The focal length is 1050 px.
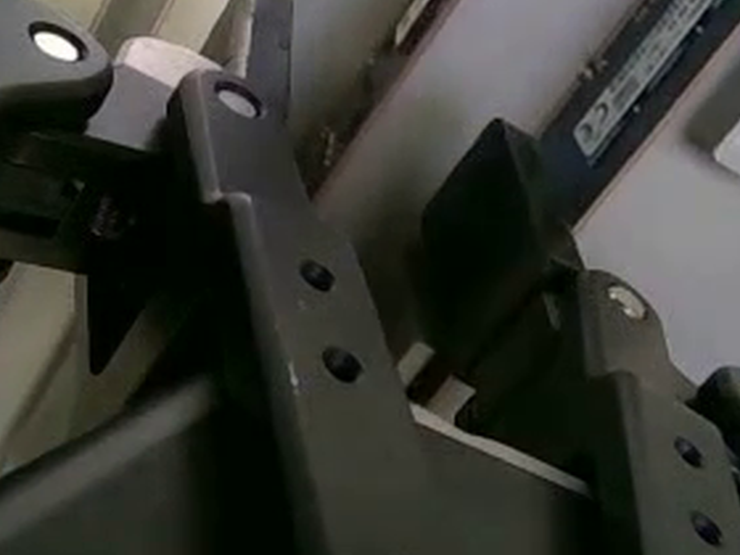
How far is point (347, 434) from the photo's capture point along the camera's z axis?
0.076m

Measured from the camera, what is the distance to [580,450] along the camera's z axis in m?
0.104

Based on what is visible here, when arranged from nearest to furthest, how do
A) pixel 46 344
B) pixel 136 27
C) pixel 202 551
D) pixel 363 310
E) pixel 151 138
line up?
pixel 202 551 → pixel 363 310 → pixel 151 138 → pixel 136 27 → pixel 46 344

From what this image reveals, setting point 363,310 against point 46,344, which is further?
point 46,344

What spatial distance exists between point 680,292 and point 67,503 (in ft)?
0.520

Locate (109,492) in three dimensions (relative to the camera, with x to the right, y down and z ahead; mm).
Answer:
(-17, 14, 70)

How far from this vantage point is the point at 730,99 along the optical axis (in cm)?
17.5

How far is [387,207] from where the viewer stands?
0.185 meters

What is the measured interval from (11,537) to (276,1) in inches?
3.68

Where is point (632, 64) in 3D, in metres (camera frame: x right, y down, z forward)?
(0.041, -0.033, 0.162)

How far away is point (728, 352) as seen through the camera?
0.704 feet

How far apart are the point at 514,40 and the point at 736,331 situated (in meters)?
0.079

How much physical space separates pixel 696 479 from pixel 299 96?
103 millimetres

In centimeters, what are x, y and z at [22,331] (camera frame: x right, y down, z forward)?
(-6.9, 1.0, 20.7)

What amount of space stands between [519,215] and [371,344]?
63mm

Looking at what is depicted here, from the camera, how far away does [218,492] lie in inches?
2.95

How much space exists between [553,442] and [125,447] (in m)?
0.053

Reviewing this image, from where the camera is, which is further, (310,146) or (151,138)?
(310,146)

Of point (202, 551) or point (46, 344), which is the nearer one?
point (202, 551)

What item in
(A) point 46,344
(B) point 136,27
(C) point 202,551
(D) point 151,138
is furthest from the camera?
(A) point 46,344

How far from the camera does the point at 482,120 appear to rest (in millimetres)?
180

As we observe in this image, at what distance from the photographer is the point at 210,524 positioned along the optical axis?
72 mm

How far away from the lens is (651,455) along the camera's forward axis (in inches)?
3.72
